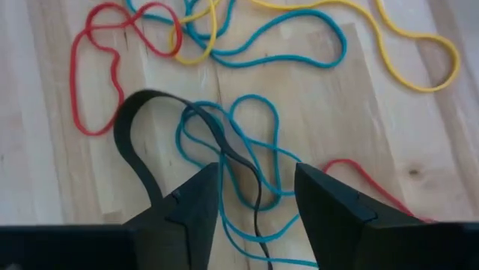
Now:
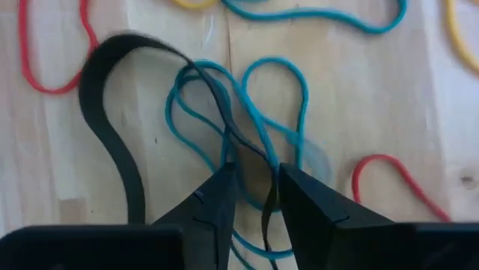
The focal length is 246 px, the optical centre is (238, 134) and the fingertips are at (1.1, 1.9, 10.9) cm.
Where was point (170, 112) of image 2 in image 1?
[179, 141]
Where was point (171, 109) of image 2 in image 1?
[180, 138]
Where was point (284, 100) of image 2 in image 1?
[262, 125]
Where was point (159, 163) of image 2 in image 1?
[174, 180]
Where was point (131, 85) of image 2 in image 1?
[150, 123]
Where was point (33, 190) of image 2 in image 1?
[83, 205]
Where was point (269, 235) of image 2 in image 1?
[260, 226]
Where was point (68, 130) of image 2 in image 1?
[107, 161]
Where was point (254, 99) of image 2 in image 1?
[240, 125]
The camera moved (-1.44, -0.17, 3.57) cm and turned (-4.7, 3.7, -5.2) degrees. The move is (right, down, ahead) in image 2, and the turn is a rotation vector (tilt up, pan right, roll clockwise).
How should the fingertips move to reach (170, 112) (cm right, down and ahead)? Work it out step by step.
Same point in image 1: (179, 141)
Lens distortion: small
With the camera's turn undone = (179, 141) rotated by (4.7, -3.7, 5.2) degrees = (162, 115)
Shift in x = 162 - 170 = -8 px, too small to triangulate
Depth ~ 11.0 cm
Right of the camera = (x - centre x) * depth / focal length = (170 - 238) * 11.0 / 246 = -3.0 cm
Down from the camera = (y - centre y) * depth / focal length = (112 - 134) * 11.0 / 246 = -1.0 cm
Offset = (right, down, depth) - fingertips = (-3.0, -1.0, 11.0) - (1.1, 1.9, 10.9) = (-4.1, -2.9, 0.1) cm
Would closing now pinch that exact spot? no
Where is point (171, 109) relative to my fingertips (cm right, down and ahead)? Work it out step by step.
Same point in image 1: (180, 138)
Lens distortion: small
With the camera's turn undone = (180, 138) rotated by (4.7, -3.7, 5.2) degrees = (164, 112)
Shift in x = 164 - 171 = -7 px, too small to triangulate
Depth ~ 11.0 cm
Right of the camera = (x - centre x) * depth / focal length = (171 - 238) * 11.0 / 246 = -3.0 cm
Down from the camera = (y - centre y) * depth / focal length = (109 - 134) * 11.0 / 246 = -1.1 cm
Offset = (right, down, depth) - fingertips = (-3.0, -1.1, 11.0) - (1.1, 1.9, 10.9) = (-4.1, -3.0, 0.1) cm
Would closing now pinch that exact spot? no
